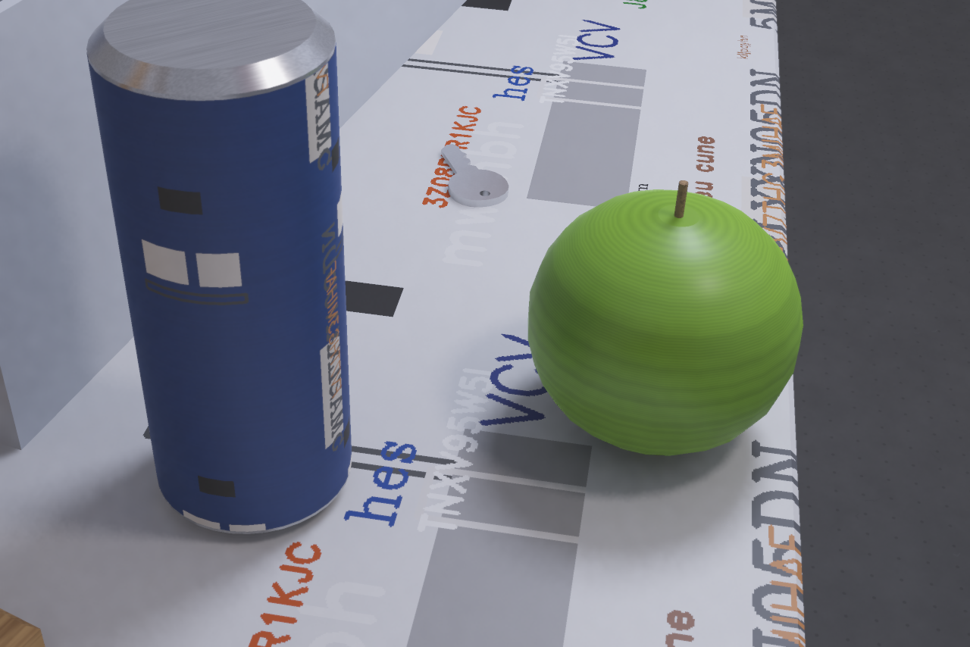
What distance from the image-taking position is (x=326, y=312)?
1.000 feet

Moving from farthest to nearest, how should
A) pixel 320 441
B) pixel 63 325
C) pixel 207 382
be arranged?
1. pixel 63 325
2. pixel 320 441
3. pixel 207 382

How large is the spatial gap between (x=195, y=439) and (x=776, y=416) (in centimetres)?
17.3

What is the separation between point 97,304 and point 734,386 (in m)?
0.19

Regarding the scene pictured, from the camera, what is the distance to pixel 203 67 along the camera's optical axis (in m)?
0.26

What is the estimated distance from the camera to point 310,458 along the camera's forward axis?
0.33 metres

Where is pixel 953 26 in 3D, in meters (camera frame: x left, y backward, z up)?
(-0.784, -2.127, 0.496)

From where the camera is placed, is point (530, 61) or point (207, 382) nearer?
point (207, 382)

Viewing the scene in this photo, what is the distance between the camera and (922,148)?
5.862 ft

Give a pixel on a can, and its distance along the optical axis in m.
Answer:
[231, 250], 0.278 m

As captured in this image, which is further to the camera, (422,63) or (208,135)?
(422,63)

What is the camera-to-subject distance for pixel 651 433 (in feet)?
1.10

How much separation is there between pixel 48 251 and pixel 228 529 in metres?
0.09

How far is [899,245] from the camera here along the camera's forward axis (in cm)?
158.3

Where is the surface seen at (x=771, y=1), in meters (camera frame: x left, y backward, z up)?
(-0.143, -0.635, 0.161)

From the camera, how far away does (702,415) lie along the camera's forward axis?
1.085ft

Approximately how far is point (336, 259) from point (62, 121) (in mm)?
95

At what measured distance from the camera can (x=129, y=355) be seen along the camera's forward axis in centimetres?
39.4
